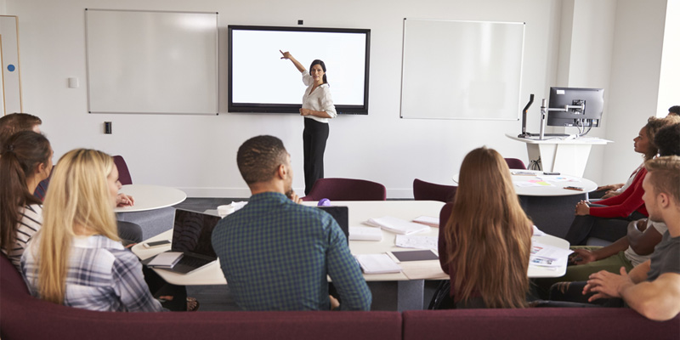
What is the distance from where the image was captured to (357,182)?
3.86m

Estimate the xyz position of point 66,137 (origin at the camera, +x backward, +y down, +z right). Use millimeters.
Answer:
(-6609, -402, -3355)

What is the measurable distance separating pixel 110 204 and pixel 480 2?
19.5ft

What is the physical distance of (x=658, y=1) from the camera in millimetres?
5969

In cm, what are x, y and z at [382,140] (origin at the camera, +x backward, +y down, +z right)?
(-690, -38, 55)

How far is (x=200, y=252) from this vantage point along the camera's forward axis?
2.31 meters

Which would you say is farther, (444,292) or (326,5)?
(326,5)

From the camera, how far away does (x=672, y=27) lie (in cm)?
585

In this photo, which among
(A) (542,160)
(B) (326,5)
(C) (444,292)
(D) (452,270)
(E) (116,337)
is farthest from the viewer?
(B) (326,5)

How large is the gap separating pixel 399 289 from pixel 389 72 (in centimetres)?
469

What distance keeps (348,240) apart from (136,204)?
1478 mm

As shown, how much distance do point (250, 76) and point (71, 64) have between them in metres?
2.13

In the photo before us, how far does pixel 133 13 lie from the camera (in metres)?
6.42

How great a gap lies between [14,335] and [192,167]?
5.32 metres

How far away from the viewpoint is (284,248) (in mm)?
1647

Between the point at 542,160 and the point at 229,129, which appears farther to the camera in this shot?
the point at 229,129

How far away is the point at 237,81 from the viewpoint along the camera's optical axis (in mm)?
6562

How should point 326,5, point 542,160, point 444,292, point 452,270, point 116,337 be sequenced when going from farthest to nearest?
point 326,5
point 542,160
point 444,292
point 452,270
point 116,337

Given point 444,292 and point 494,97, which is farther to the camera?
point 494,97

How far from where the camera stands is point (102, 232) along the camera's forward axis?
1.75m

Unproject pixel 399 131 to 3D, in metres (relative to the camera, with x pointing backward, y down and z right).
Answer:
(-6.91, -0.50, 0.77)

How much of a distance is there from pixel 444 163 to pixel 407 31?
1.74 metres

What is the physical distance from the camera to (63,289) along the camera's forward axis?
170 centimetres
